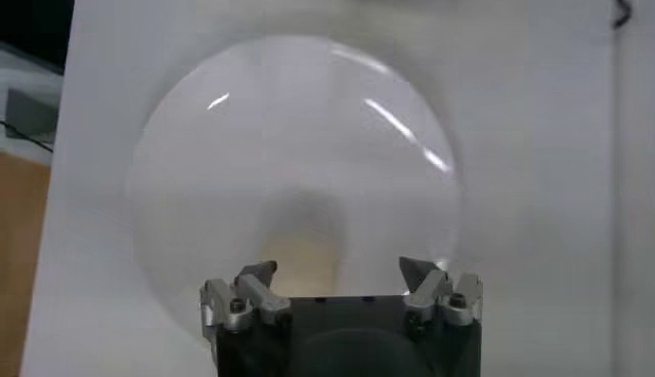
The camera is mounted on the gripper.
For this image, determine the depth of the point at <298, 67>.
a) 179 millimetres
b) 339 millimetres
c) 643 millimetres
b
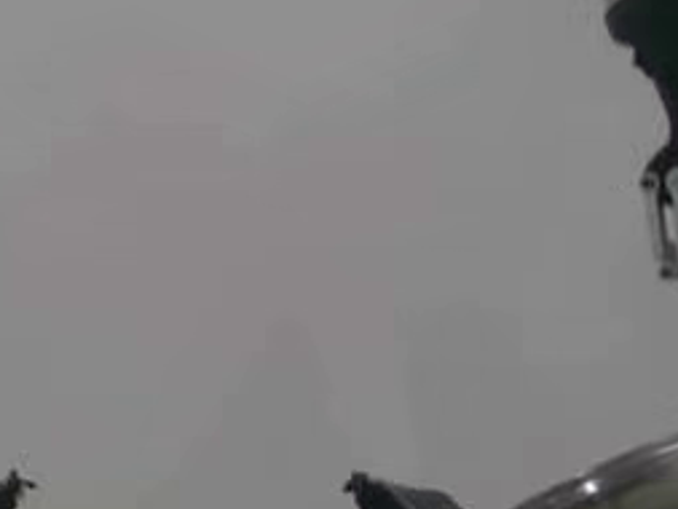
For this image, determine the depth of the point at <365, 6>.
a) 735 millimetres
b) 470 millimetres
a
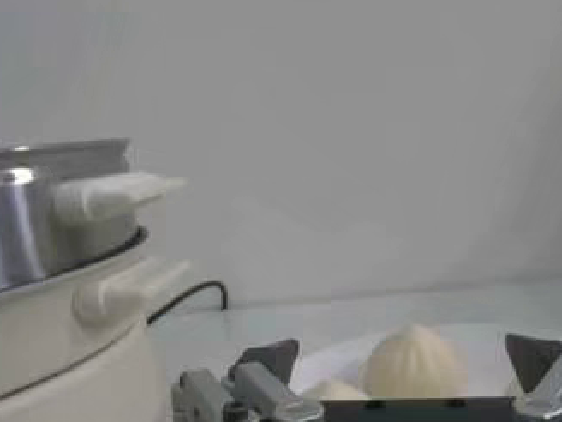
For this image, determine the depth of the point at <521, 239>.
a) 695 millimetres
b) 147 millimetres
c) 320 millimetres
a
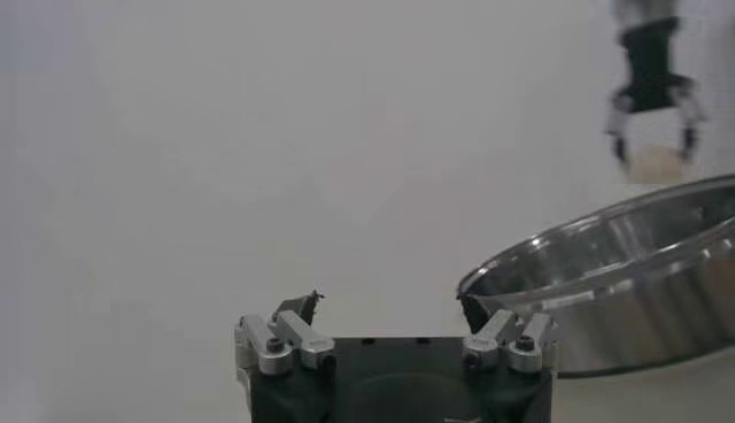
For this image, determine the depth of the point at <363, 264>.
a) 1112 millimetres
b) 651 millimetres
b
